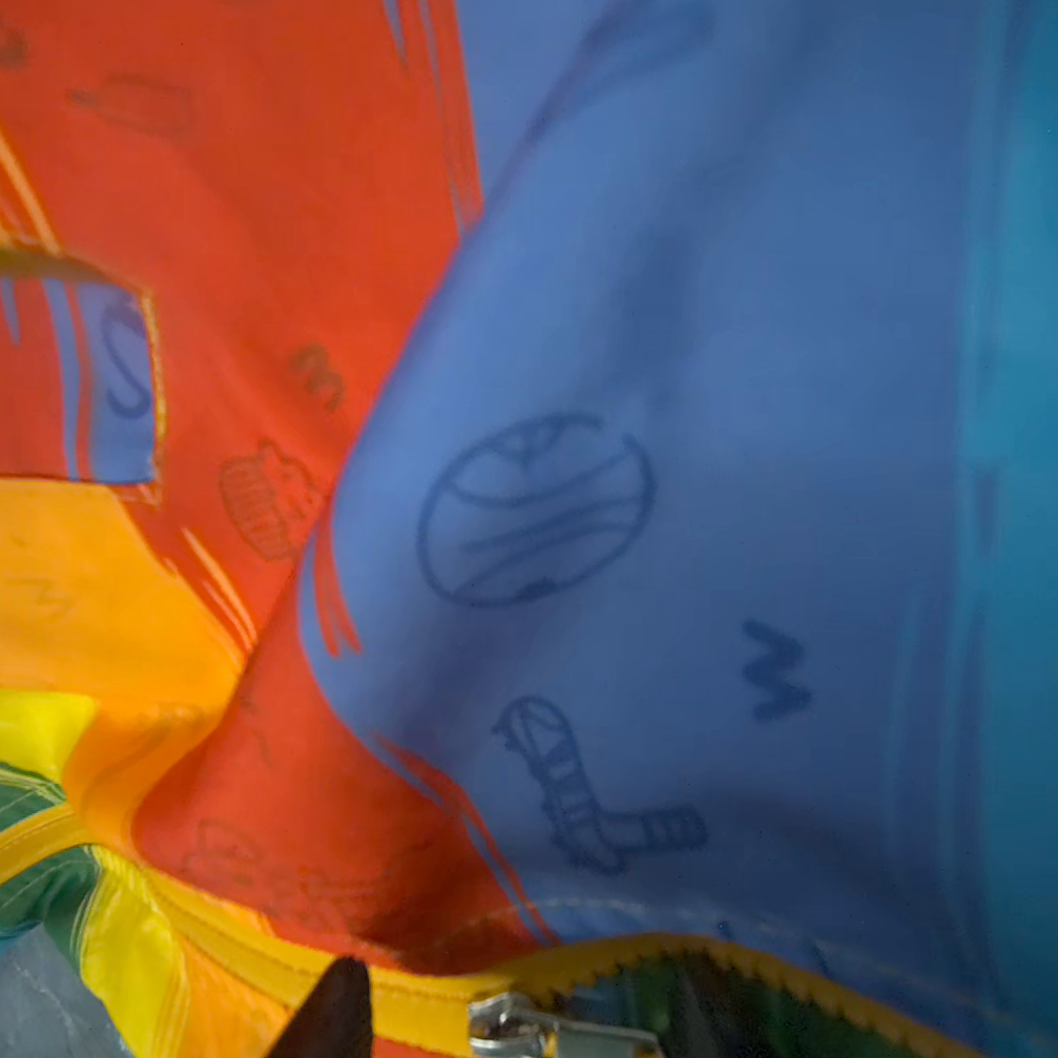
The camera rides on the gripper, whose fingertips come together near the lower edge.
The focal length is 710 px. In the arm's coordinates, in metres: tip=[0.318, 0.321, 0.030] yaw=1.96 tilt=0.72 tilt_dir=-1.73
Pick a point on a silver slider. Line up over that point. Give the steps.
Silver slider: at (563, 1042)
Where the gripper would land: (526, 979)
Gap right in the picture ≈ 0.006 m
Gap up in the picture ≈ -0.006 m
Picture right, in the arm's axes = (cos(yaw), sin(yaw)) = (cos(1.96), sin(1.96)) = (-0.379, 0.925)
Picture up, in the arm's axes = (-sin(yaw), cos(yaw)) = (-0.925, -0.379)
Move = gap right · picture right + gap up · picture up = 0.006 · (-0.379, 0.925) + (-0.006) · (-0.925, -0.379) = (0.003, 0.008) m
Target = tip + move = (0.318, 0.321) + (0.003, 0.008) = (0.321, 0.329) m
Length of the move = √(0.003² + 0.008²) = 0.009 m
Lined up to begin with (within 0.02 m)? 0.009 < 0.02, so yes
